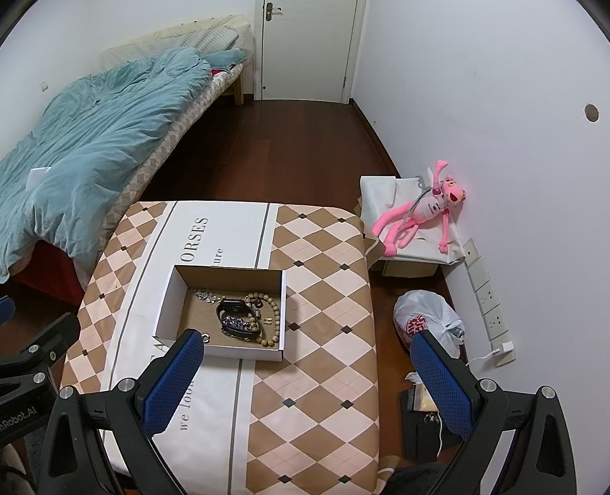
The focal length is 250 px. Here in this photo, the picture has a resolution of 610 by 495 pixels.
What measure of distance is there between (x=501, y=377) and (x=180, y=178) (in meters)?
1.739

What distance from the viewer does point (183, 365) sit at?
0.084 metres

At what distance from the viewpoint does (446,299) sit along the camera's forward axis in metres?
0.865

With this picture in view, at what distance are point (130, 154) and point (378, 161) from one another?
4.752ft

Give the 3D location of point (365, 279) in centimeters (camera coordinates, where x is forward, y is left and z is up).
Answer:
(44.4, -11.0, -5.8)

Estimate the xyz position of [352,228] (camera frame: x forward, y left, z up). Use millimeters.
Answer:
(519, -100, 41)

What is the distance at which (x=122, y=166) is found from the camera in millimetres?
522

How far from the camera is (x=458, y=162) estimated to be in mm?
771

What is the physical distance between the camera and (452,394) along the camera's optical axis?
0.211 feet

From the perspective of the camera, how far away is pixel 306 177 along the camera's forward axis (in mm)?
1364

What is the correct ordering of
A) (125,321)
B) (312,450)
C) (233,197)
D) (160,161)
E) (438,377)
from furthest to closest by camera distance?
(233,197)
(160,161)
(125,321)
(312,450)
(438,377)

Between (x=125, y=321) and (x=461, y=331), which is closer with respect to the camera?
(x=125, y=321)

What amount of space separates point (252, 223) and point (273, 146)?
4.021 ft

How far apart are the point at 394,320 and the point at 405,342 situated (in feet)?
0.324

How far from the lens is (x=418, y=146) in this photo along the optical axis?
1062mm

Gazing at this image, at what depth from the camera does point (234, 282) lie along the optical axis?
386 mm

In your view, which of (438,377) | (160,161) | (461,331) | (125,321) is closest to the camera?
(438,377)

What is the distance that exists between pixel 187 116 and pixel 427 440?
61.61 inches

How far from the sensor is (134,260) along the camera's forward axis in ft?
1.401

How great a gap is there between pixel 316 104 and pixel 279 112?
0.448 meters

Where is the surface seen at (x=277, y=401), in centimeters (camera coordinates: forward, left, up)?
(30.5, 3.9, -21.8)

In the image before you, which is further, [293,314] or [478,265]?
[478,265]
